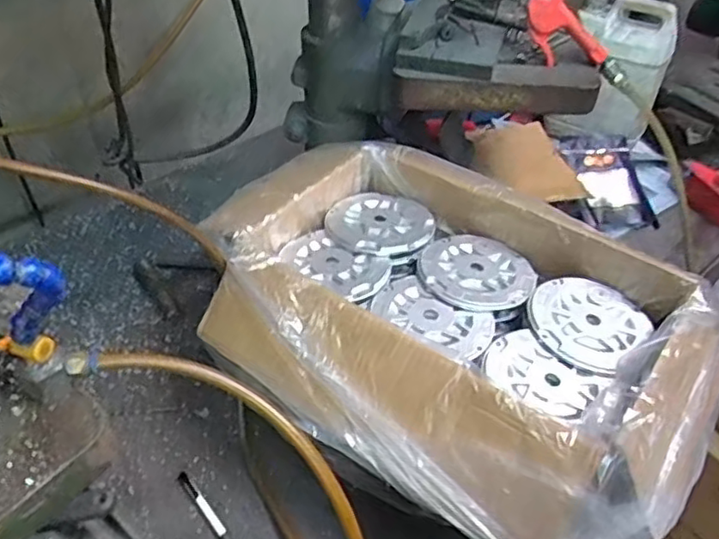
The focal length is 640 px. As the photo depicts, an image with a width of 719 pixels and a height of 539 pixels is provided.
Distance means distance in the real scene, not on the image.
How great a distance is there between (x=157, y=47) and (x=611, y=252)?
91.7 cm

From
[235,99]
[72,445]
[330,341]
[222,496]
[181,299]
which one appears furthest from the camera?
[235,99]

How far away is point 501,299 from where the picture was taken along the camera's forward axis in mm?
719

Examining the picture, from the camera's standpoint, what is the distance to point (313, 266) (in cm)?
76.4

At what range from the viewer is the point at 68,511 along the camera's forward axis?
0.57 meters

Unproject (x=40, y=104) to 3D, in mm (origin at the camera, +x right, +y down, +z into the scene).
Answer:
(-549, -285, 1109)

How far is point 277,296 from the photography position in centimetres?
66.5

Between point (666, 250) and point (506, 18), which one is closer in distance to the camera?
point (506, 18)

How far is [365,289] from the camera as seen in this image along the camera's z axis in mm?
732

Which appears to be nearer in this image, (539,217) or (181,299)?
(539,217)

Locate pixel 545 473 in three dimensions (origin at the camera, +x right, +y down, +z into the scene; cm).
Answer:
(15.7, 17.2, 54.3)

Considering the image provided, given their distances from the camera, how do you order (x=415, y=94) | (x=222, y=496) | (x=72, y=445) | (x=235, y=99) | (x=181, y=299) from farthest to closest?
(x=235, y=99) > (x=181, y=299) > (x=415, y=94) > (x=222, y=496) > (x=72, y=445)

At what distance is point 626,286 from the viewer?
0.73 m

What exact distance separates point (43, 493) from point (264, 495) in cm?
34.6

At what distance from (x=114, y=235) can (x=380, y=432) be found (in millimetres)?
642

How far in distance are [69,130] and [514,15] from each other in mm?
805

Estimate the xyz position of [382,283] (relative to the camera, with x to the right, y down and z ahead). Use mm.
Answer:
(27, 16, 747)

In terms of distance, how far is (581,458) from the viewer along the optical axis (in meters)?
0.54

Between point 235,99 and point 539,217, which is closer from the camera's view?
point 539,217

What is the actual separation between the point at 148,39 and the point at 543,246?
33.37 inches

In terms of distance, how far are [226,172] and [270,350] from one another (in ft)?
2.06

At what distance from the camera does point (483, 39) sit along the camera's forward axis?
0.85 meters

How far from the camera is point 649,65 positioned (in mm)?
1061
